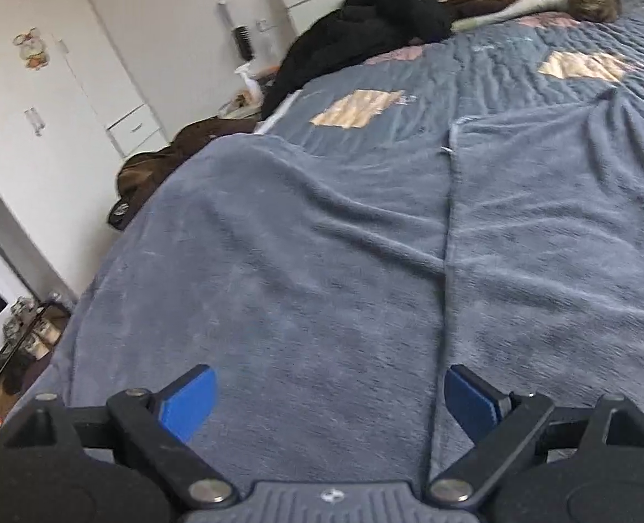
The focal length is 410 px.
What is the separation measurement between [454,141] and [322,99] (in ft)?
1.86

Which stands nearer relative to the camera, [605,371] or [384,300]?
[605,371]

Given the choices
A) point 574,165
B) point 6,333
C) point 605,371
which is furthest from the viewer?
point 6,333

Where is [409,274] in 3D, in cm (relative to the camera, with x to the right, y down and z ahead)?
(8.4, 1.2, 38.9)

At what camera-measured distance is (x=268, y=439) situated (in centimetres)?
29.7

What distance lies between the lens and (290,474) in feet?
0.87

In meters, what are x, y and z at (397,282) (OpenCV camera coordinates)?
(0.072, 0.020, 0.387)

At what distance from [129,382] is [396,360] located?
29.1 centimetres

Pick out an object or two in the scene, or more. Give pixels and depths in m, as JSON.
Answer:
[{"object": "grey-blue towel", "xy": [336, 255], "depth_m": 0.455}, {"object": "bed", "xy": [585, 46], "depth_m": 0.749}]

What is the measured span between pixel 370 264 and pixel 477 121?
32.5 centimetres

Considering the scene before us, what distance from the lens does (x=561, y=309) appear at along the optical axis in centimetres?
26.9

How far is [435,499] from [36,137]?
2139 mm

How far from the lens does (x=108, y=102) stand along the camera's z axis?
6.486ft

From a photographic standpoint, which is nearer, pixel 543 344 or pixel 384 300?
pixel 543 344

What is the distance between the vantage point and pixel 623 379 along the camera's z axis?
8.11 inches

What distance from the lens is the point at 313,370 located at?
0.34 meters

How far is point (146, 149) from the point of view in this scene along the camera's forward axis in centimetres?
222.0

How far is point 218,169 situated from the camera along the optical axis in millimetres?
606
